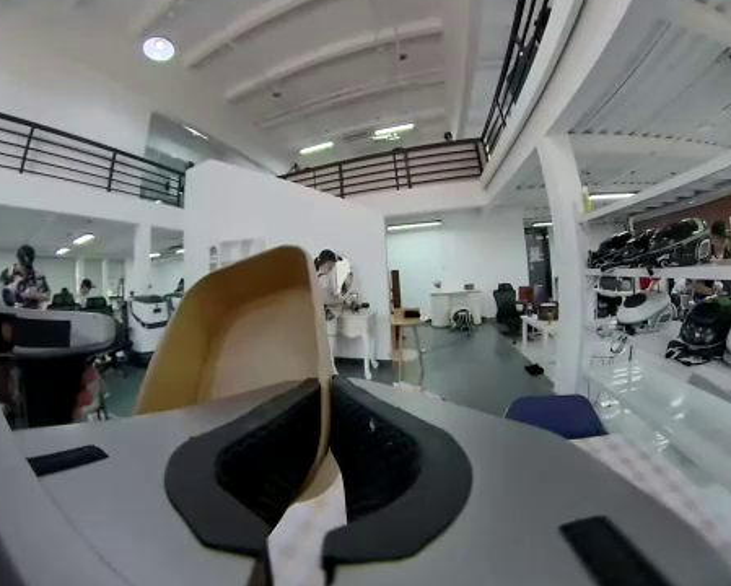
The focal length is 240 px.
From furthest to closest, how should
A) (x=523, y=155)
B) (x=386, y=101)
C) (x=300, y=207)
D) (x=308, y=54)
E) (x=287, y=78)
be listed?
(x=386, y=101) > (x=287, y=78) > (x=308, y=54) > (x=300, y=207) > (x=523, y=155)

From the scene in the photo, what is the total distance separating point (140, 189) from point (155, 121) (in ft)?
6.488

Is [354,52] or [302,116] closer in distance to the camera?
[354,52]

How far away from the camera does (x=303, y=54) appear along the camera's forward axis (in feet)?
13.209

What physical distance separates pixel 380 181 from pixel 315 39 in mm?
3643

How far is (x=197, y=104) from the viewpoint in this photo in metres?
4.080

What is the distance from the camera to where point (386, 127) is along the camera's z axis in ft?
21.496

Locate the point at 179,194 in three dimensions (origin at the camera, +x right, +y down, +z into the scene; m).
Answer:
(-4.112, -2.141, 4.246)

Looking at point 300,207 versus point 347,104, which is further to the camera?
point 347,104

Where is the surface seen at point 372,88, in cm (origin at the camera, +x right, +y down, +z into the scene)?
(35.9, -536.5, 526.7)

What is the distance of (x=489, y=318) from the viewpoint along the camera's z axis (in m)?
5.276

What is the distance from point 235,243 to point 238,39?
466.2 cm

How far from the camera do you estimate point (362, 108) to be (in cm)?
605.8

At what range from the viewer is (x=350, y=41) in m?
3.811

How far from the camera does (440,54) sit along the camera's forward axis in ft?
13.910

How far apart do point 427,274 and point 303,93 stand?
5788mm

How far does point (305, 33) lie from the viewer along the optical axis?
3.453 m

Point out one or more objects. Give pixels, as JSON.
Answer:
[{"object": "container", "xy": [235, 336]}]
